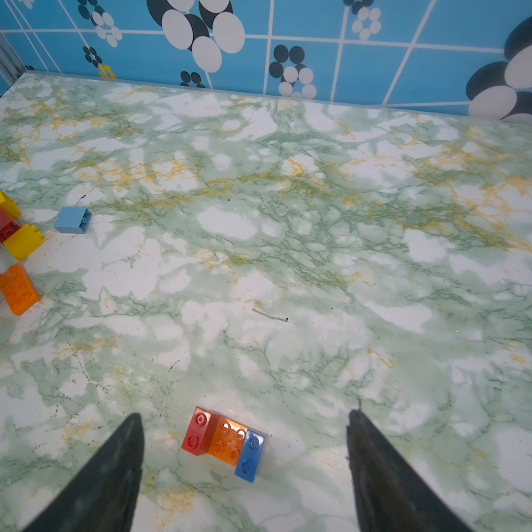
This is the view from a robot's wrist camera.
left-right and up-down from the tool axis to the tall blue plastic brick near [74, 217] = Left: 9.2 inches, then down: 1.8 inches.
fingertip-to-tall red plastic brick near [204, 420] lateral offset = Left: 1.4 inches.
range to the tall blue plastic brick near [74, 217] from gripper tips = 16.0 inches.
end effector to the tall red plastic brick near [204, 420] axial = 4.6 inches.
